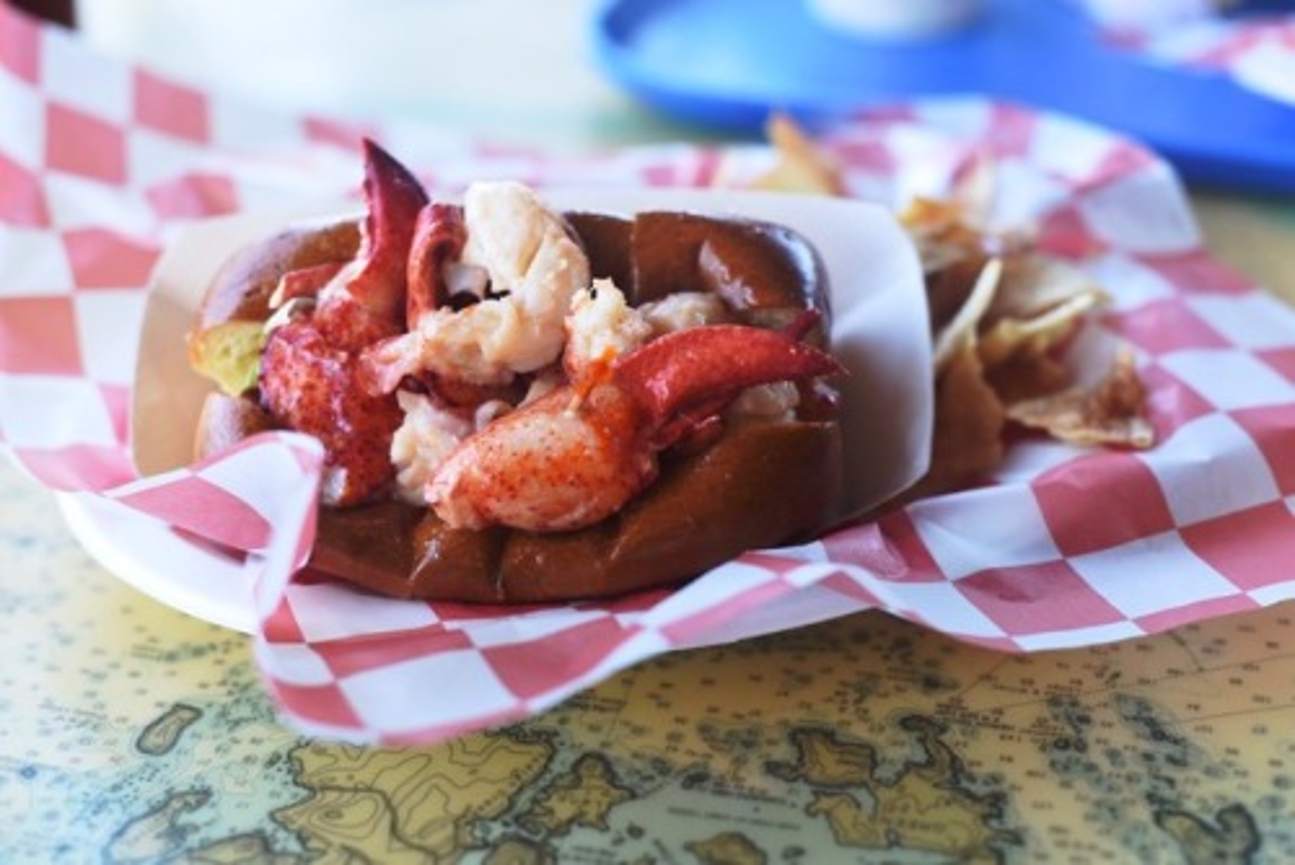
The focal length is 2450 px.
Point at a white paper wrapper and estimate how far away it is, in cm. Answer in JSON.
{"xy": [832, 229], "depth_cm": 60.9}
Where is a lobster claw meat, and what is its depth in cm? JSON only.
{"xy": [607, 428], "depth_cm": 50.0}
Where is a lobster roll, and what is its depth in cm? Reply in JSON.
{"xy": [532, 387], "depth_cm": 51.9}
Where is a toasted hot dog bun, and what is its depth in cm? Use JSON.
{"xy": [659, 519], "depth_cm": 50.5}
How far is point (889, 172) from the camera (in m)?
0.796
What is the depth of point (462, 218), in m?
0.530
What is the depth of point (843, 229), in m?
0.608
